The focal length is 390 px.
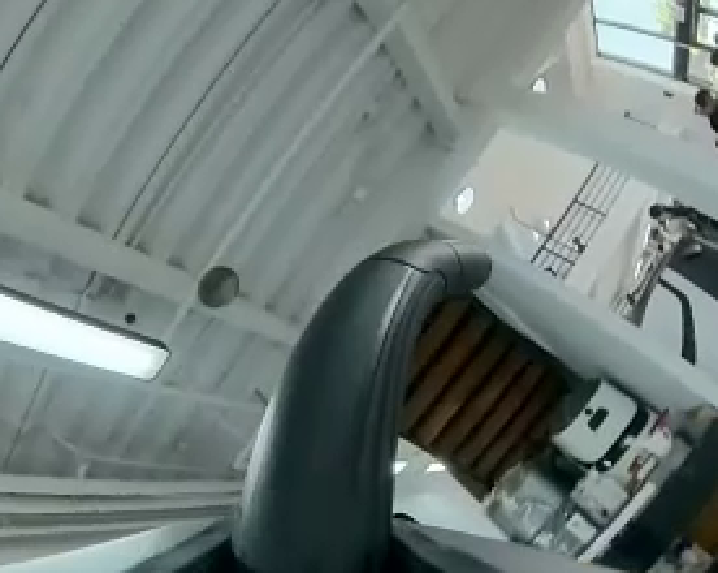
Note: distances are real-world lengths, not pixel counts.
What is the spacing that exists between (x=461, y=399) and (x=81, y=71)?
10.886ft

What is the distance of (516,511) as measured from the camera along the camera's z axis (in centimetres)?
243.1

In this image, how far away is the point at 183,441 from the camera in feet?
7.950

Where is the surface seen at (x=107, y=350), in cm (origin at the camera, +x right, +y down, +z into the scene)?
(-100.5, 24.2, 138.1)

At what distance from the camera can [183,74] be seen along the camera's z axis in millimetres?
1438

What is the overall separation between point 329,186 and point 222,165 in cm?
67.8

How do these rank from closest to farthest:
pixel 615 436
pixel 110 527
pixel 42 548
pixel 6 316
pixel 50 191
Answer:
pixel 6 316, pixel 50 191, pixel 42 548, pixel 110 527, pixel 615 436

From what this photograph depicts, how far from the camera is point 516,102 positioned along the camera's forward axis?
2398mm

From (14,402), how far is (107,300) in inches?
29.07

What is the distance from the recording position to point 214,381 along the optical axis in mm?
2384

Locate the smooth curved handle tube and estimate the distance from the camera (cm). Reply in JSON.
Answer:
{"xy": [321, 543], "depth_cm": 8.0}

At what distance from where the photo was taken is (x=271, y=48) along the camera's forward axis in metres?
1.631

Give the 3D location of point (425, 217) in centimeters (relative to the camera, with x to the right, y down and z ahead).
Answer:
(43.0, -44.7, 255.9)

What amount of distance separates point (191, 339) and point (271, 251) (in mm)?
688

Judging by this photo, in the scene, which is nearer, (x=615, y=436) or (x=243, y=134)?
(x=243, y=134)

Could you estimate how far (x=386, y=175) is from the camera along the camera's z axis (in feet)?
8.237

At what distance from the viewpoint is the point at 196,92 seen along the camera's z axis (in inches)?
59.43

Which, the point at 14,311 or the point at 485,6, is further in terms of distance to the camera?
the point at 485,6
